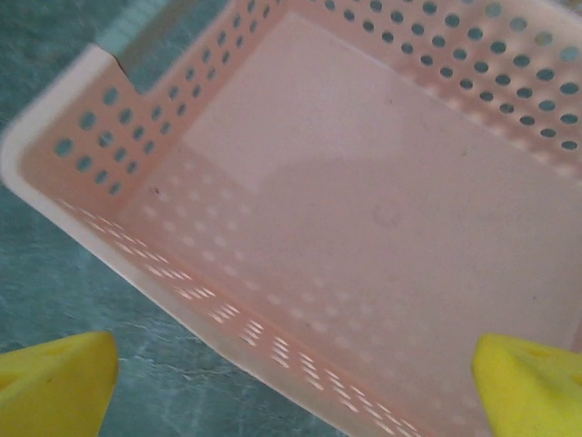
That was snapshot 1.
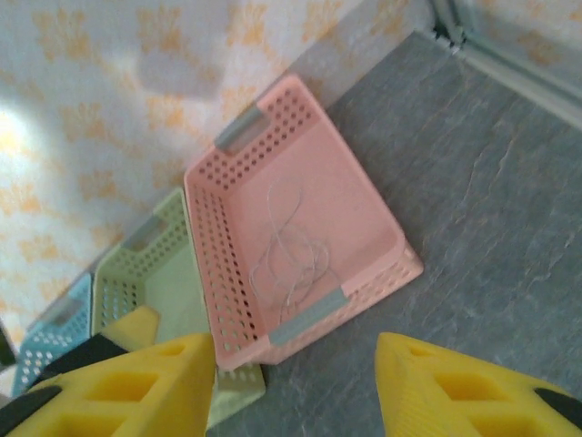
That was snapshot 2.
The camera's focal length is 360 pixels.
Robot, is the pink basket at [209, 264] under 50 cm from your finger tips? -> Yep.
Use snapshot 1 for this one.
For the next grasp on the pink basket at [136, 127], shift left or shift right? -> Left.
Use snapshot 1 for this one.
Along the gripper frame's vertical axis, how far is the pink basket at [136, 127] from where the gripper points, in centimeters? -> Up: 3.3 cm.
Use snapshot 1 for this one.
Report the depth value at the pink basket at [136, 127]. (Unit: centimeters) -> 18.6 cm.
